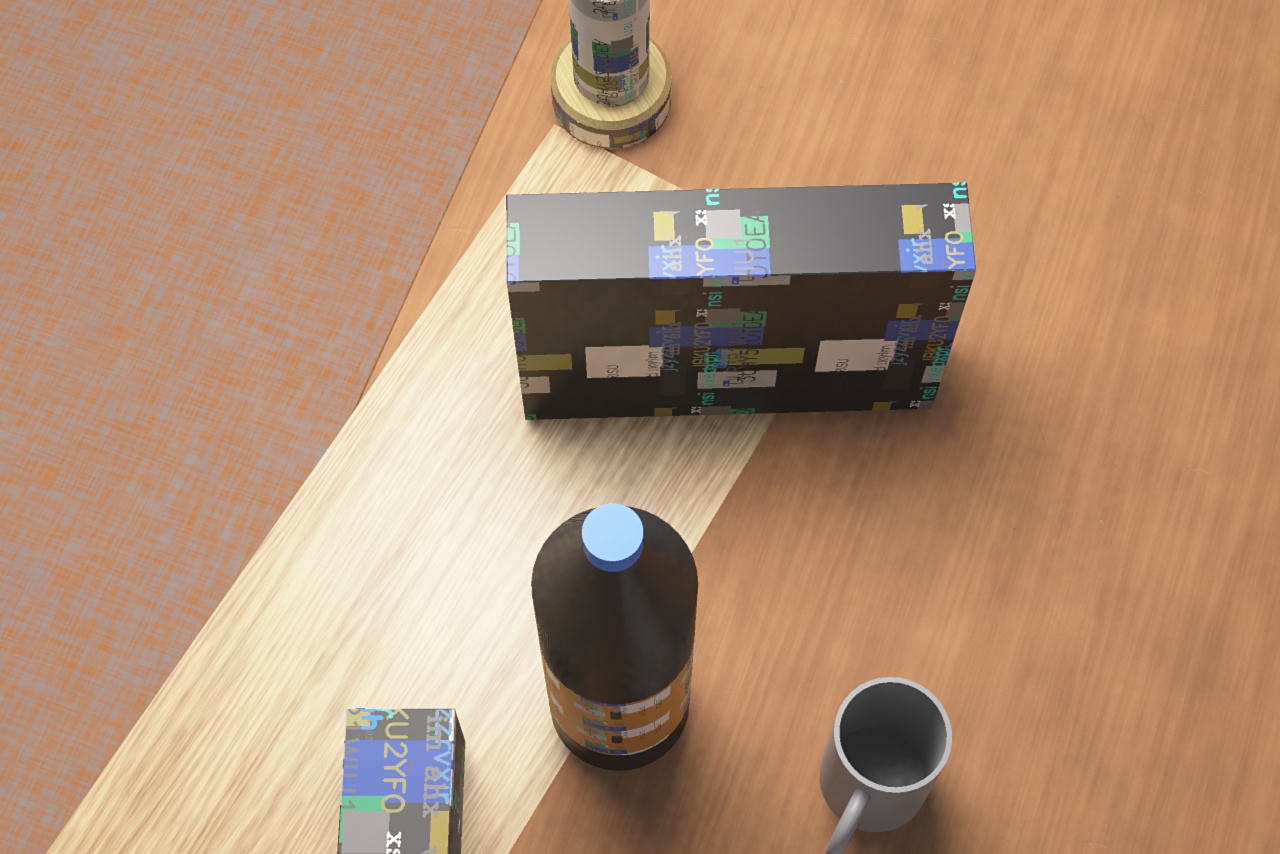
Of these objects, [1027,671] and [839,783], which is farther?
[1027,671]

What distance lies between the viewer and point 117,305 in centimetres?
238.5

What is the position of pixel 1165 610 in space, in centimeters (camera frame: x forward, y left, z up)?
(131.7, -33.7, -11.8)

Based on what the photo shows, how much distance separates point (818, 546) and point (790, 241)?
0.770 ft

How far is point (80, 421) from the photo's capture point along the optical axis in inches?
91.64

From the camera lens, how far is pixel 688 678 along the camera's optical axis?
3.892 ft

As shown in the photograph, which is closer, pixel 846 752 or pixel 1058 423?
pixel 846 752

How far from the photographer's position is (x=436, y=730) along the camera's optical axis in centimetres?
120.6

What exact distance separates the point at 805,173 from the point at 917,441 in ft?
0.705

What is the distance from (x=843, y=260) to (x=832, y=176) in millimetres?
267

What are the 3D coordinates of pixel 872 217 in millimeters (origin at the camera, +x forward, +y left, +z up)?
(1199, -136, 122)

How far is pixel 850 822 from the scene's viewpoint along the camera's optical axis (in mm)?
1171

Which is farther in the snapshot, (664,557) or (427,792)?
(427,792)

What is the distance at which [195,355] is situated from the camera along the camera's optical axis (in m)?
2.360

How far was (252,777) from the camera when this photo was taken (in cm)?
127.5

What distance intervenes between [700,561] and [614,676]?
0.257 m

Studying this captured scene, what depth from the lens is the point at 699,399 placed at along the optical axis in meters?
1.345

